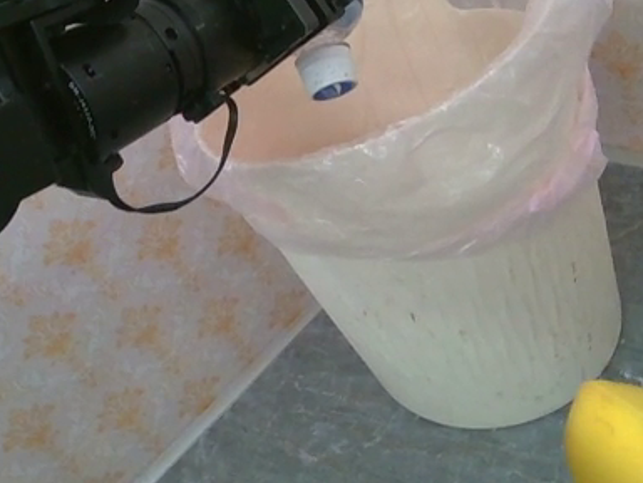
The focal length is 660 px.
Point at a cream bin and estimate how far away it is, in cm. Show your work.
Pixel: (484, 272)
Edges: (216, 194), (595, 181)
Apparent size = √((595 - 216)² + (194 - 181)²) = 379 px
Actual size ≈ 23.8 cm
Distance from the camera = focal length × actual size / apparent size = 660 × 23.8 / 379 = 41.4 cm
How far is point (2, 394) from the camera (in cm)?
61.3
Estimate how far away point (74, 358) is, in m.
0.645
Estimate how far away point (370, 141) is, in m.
0.344
